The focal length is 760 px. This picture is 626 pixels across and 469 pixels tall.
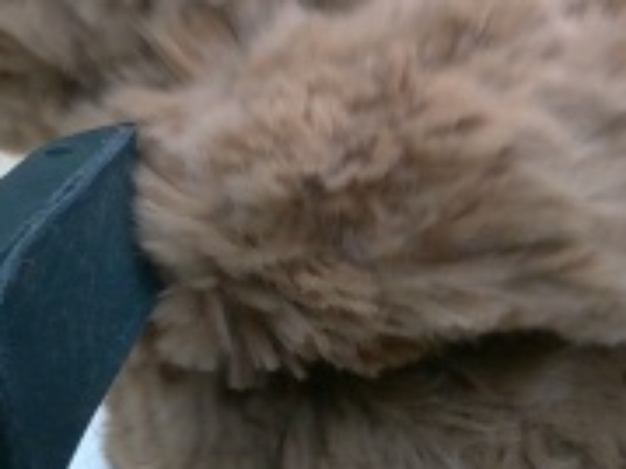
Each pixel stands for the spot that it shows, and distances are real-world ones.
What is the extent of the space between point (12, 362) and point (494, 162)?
0.172ft

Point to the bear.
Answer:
(442, 40)

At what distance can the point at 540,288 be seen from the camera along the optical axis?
0.09 meters

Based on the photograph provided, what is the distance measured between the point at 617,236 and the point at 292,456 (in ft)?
0.19

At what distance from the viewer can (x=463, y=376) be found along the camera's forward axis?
107mm

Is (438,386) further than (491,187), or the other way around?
(438,386)

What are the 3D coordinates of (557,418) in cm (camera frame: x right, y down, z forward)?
(3.5, 2.6, 10.5)

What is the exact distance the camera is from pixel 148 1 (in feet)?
0.39

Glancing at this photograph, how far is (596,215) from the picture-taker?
82 millimetres

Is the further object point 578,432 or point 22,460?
point 578,432

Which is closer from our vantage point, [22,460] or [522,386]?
[22,460]

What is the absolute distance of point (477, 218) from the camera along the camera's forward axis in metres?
0.09

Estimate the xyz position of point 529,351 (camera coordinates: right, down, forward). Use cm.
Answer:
(3.1, 1.7, 10.7)

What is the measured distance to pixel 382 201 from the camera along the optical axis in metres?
0.09

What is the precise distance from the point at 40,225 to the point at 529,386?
0.221ft

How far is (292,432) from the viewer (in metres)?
0.11

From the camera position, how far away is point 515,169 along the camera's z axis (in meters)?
0.08

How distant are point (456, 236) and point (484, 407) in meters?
0.03
